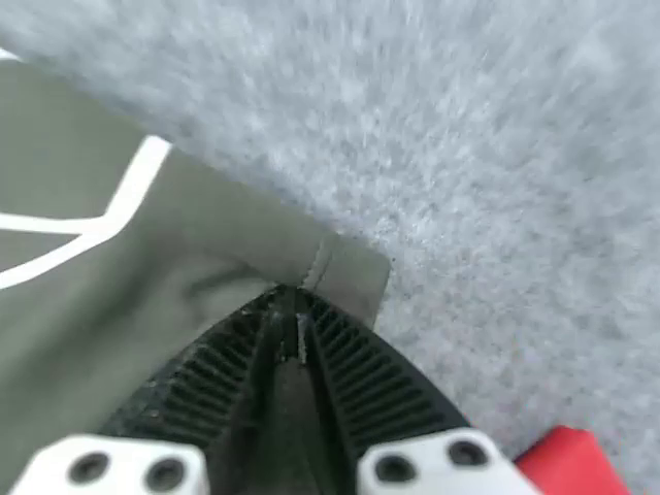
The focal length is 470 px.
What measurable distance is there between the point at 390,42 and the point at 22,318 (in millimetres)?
119

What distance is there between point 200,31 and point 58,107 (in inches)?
1.55

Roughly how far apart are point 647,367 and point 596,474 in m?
0.043

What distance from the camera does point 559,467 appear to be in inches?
5.72

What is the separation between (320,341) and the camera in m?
0.109

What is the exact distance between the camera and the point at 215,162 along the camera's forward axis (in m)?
0.123

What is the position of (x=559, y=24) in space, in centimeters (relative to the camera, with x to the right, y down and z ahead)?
(6.7, -6.2, 13.4)

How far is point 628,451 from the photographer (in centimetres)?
16.7

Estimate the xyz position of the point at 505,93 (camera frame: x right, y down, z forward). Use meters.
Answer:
(0.052, -0.043, 0.135)

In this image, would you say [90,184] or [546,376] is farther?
[546,376]

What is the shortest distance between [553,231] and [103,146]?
0.427 feet

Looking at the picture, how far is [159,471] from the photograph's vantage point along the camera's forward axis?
0.241 feet

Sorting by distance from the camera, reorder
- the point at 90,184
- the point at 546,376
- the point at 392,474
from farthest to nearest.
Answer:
the point at 546,376
the point at 90,184
the point at 392,474

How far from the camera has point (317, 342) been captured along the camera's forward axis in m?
0.109

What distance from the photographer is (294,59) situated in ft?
0.403

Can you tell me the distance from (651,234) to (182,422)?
15.1 cm

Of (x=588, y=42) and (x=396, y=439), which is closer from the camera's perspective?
(x=396, y=439)

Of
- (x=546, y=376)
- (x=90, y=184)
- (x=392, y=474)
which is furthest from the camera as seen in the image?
(x=546, y=376)

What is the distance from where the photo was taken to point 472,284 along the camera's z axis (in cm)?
14.3

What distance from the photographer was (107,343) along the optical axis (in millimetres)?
126

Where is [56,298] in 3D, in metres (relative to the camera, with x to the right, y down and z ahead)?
(-0.068, 0.014, 0.119)
